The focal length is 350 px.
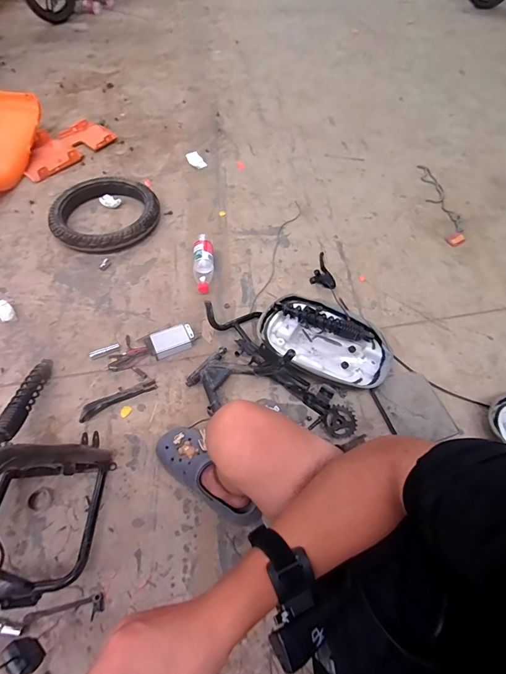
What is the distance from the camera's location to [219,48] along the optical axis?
2.03 m

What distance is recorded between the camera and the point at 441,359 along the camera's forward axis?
101.1cm

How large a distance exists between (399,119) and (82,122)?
147.0cm

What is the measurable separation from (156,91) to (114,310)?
1382 millimetres

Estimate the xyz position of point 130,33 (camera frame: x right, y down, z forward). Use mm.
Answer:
(-744, -1838, 2139)

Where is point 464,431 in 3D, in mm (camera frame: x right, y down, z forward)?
(526, 234, 876)

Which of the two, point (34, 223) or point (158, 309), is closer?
point (158, 309)

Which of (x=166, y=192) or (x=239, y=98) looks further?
(x=239, y=98)

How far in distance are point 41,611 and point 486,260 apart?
154.3 centimetres

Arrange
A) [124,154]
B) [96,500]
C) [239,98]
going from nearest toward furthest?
[96,500] → [124,154] → [239,98]

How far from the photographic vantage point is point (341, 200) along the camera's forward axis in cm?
138.7

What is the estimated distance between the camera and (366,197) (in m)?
1.40

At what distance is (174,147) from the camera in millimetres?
1540

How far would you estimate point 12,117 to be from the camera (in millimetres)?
1383

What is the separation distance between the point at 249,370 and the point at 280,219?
26.28 inches

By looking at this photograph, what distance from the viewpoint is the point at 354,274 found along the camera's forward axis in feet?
3.88

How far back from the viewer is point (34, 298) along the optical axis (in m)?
1.07

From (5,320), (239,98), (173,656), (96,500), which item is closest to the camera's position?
(173,656)

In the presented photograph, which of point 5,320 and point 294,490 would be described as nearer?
point 294,490

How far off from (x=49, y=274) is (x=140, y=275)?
289 millimetres

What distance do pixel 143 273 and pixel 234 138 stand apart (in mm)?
856

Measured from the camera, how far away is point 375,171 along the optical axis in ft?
4.93

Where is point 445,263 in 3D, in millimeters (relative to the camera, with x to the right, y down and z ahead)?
(668, -255, 1228)
